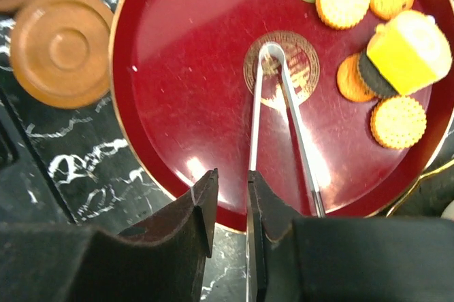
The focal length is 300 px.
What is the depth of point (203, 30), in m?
0.27
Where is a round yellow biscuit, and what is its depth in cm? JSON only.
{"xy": [399, 115], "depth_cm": 26.0}
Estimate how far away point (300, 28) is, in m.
0.27
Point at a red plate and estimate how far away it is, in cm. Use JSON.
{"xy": [194, 23], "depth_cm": 27.4}
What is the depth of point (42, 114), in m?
0.28
